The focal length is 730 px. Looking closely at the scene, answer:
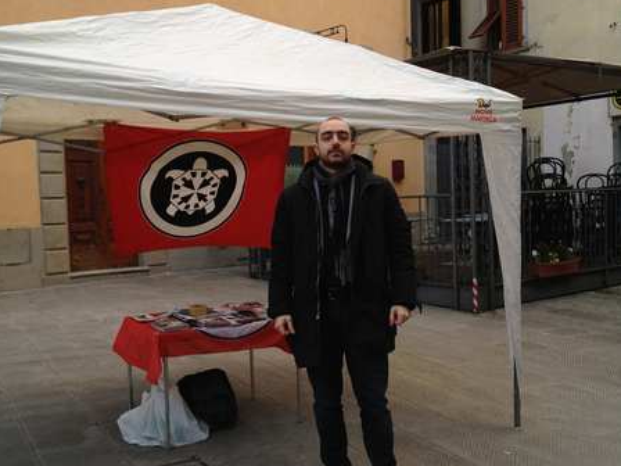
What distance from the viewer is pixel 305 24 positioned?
13.3 m

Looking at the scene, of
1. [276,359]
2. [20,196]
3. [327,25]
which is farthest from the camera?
[327,25]

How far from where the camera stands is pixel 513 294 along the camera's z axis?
170 inches

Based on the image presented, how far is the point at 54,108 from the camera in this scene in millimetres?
4216

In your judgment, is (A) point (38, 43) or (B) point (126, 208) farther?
(B) point (126, 208)

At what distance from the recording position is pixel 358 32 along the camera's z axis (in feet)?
46.4

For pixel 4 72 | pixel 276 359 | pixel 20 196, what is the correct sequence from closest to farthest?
pixel 4 72
pixel 276 359
pixel 20 196

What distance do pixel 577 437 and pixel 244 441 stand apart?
1.88 meters

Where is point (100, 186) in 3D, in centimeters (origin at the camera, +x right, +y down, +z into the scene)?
(-328, -72, 1138)

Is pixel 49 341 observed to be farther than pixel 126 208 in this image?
Yes

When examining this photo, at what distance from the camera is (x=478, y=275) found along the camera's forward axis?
7.98 m

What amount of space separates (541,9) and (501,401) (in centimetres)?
1217

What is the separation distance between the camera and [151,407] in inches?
165

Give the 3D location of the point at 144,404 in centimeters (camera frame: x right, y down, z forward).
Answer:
(-97, 100, 423)

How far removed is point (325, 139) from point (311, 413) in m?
2.07

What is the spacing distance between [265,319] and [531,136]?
1216 cm

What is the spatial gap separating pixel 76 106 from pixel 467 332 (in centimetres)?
437

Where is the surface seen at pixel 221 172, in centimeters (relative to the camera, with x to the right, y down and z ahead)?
(-56, -38, 459)

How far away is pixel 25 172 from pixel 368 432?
8.51 metres

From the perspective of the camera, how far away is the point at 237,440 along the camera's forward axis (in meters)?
4.15

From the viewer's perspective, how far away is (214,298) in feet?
30.8

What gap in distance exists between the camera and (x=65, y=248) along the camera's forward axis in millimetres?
10653

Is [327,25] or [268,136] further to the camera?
[327,25]
